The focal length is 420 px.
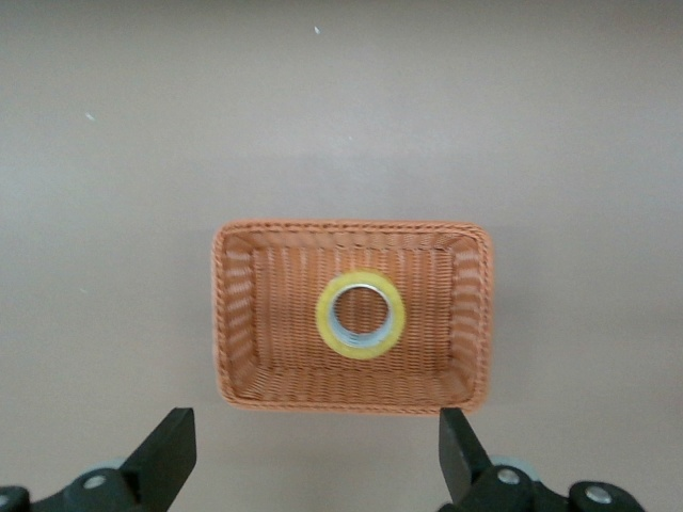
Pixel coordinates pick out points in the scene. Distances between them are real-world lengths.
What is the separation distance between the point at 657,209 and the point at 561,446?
349 millimetres

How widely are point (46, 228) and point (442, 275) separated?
1.851 feet

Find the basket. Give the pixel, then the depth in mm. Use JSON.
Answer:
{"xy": [240, 321], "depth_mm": 552}

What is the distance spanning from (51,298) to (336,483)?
0.495m

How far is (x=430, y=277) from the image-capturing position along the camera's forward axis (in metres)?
0.563

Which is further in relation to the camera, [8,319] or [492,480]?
[8,319]

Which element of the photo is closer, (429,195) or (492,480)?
(492,480)

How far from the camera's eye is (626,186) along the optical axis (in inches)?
21.33

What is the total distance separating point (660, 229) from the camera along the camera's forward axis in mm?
545

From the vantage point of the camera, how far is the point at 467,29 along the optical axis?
533 millimetres

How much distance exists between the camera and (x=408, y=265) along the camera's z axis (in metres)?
0.562

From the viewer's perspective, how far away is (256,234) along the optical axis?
1.726 feet

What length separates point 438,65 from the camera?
53.9 cm

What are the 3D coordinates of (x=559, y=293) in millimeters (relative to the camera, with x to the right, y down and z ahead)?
(292, 45, 560)

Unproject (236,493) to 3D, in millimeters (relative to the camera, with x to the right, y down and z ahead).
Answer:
(-161, 346, 609)

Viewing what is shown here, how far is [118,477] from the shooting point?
106 mm

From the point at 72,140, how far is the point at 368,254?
1.455 ft

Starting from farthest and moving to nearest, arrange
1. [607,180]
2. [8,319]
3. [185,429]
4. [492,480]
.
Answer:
[8,319] → [607,180] → [185,429] → [492,480]
